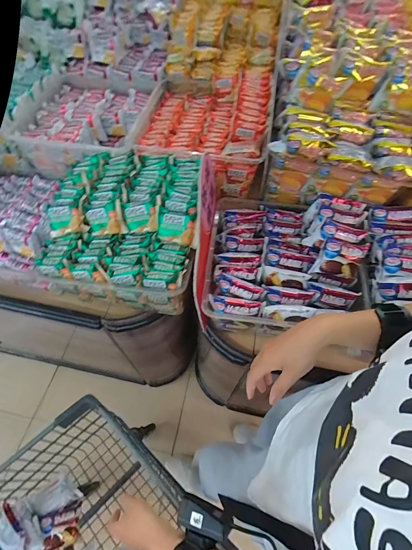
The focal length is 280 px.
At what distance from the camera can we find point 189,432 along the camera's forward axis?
1118 mm

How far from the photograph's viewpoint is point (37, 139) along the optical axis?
61.3 centimetres

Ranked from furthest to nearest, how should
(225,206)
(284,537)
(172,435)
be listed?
(172,435) → (225,206) → (284,537)

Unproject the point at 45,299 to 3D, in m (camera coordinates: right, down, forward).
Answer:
(-0.373, 0.059, 0.642)

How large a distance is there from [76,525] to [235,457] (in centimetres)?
41.2

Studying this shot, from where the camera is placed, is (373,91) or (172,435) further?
(172,435)

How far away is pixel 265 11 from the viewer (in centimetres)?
70.4

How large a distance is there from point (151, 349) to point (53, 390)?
0.514m

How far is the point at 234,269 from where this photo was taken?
0.557 m

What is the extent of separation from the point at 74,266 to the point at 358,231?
1.822 feet

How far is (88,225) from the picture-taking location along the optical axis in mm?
535

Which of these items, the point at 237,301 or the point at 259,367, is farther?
the point at 237,301

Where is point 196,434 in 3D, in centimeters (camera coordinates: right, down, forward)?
(-3.9, 64.9, 111.5)

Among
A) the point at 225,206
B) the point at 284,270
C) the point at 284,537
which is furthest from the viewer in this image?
the point at 225,206

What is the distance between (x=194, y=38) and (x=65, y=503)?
3.868 ft

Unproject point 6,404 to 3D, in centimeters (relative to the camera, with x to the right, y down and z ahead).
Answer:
(-83.5, 54.0, 113.9)

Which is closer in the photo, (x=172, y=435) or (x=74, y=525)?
(x=74, y=525)

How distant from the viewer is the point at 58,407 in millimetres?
1082

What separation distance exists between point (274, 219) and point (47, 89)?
0.662 meters

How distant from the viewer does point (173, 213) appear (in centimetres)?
52.0

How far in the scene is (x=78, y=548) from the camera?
1.986 feet

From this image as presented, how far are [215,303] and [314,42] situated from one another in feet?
1.817

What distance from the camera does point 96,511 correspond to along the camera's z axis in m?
0.655
